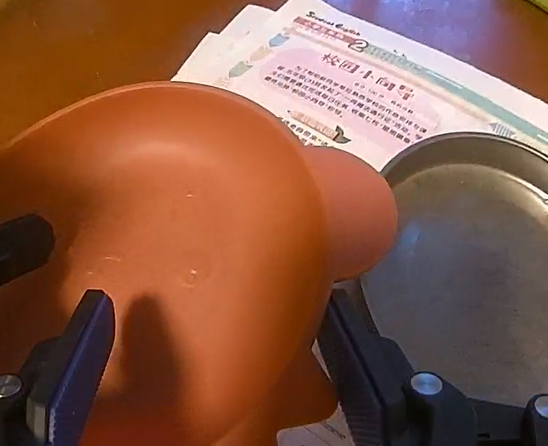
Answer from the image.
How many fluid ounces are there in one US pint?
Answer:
There are 16 US fluid ounces in one US pint.
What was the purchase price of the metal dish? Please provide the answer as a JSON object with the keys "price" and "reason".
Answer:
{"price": null, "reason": "The purchase price cannot be determined from the photo."}
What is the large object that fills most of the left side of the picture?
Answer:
It is an orange bowl.
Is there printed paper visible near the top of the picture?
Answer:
Yes, printed paper is visible near the top of the picture.
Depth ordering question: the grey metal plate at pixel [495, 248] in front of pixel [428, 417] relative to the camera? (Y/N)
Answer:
N
